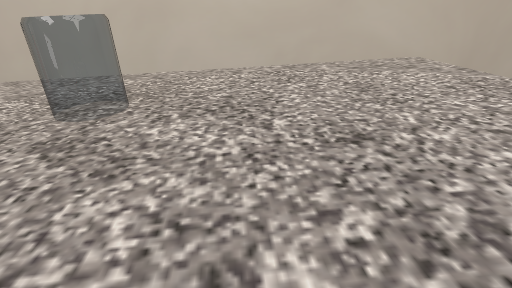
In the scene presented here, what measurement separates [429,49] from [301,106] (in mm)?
686

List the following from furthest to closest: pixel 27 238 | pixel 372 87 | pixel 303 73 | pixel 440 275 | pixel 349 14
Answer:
pixel 349 14 → pixel 303 73 → pixel 372 87 → pixel 27 238 → pixel 440 275

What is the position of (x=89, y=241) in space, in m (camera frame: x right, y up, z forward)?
(-0.076, -0.044, 0.130)

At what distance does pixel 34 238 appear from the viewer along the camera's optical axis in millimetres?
133

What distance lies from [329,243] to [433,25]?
0.85m

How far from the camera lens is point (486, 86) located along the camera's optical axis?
334 millimetres

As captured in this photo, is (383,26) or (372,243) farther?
(383,26)

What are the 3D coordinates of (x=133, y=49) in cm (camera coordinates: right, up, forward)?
(-30.3, 23.4, 70.7)

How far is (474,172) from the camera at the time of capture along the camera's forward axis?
0.552 ft

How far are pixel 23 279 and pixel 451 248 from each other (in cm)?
17.2

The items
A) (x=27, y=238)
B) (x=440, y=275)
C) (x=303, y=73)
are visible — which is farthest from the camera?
(x=303, y=73)

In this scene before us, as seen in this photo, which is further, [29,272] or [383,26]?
[383,26]

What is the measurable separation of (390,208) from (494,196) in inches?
2.22

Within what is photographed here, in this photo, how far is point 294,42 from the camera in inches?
29.11

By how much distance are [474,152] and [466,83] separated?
21.0 cm

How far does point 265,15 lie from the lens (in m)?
0.71

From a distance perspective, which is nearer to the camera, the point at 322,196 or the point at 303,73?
the point at 322,196

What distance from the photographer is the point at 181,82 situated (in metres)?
0.42

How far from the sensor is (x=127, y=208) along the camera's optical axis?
151 millimetres

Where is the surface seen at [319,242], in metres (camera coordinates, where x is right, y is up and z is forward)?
(0.027, -0.043, 0.123)

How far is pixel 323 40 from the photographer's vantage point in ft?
2.44

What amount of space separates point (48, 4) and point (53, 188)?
0.69 meters

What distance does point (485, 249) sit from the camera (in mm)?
116
